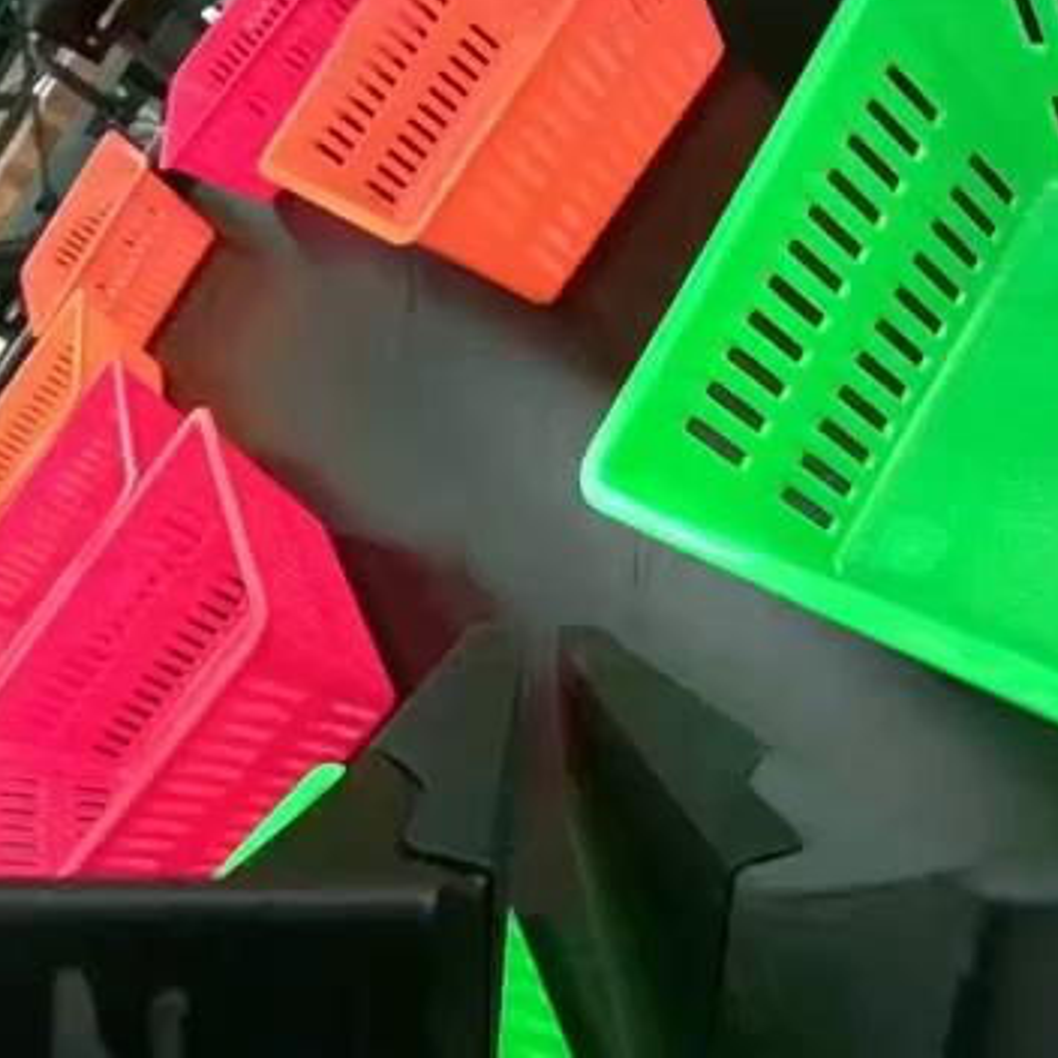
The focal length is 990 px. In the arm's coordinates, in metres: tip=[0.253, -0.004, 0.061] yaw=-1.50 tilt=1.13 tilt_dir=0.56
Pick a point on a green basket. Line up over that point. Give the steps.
Green basket: at (1023, 407)
Where the gripper would land: (922, 843)
Error right in the image ≈ 0.038 m
Error up in the image ≈ 0.073 m
Image right, in the arm's axes = (cos(yaw), sin(yaw)) = (cos(-1.50), sin(-1.50)) = (0.071, -0.997)
Image up, in the arm's axes = (-sin(yaw), cos(yaw)) = (0.997, 0.071)
Move = error right × image right + error up × image up = 0.038 × (0.071, -0.997) + 0.073 × (0.997, 0.071) = (0.075, -0.033) m
New position = tip + move = (0.253, -0.004) + (0.075, -0.033) = (0.328, -0.037) m
Distance to move = √(0.075² + (-0.033)²) = 0.082 m
Lined up before the move (within 0.02 m)? 0.082 ≥ 0.02, so no
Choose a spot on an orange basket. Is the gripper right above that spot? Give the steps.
Orange basket: at (461, 82)
Where the gripper would land: (922, 843)
Error right in the image ≈ -0.099 m
Error up in the image ≈ 0.304 m
Image right, in the arm's axes = (cos(yaw), sin(yaw)) = (cos(-1.50), sin(-1.50)) = (0.071, -0.997)
Image up, in the arm's axes = (-sin(yaw), cos(yaw)) = (0.997, 0.071)
Move = error right × image right + error up × image up = -0.099 × (0.071, -0.997) + 0.304 × (0.997, 0.071) = (0.296, 0.120) m
New position = tip + move = (0.253, -0.004) + (0.296, 0.120) = (0.549, 0.116) m
Distance to move = √(0.296² + 0.120²) = 0.319 m
Lined up (within 0.02 m)? 0.319 ≥ 0.02, so no
